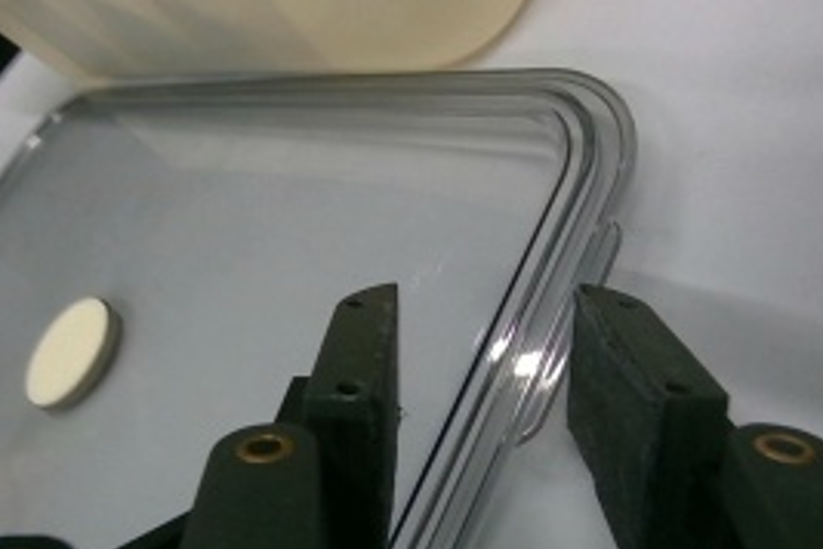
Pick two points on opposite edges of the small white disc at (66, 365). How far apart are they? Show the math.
Physical span ≈ 3.4 cm
Edge pixels: (45, 408), (99, 301)
Apparent span = sqrt((99 - 45)^2 + (408 - 301)^2) = 120 px
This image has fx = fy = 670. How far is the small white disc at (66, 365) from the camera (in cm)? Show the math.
Distance from the camera = focal length * physical span / apparent span = 670 * 3.4 / 120 = 19.0 cm
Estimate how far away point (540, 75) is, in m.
0.159
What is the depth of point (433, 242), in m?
0.151
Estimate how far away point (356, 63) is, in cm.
19.1
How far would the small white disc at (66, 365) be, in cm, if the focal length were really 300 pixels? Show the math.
Distance from the camera = focal length * physical span / apparent span = 300 * 3.4 / 120 = 8.5 cm
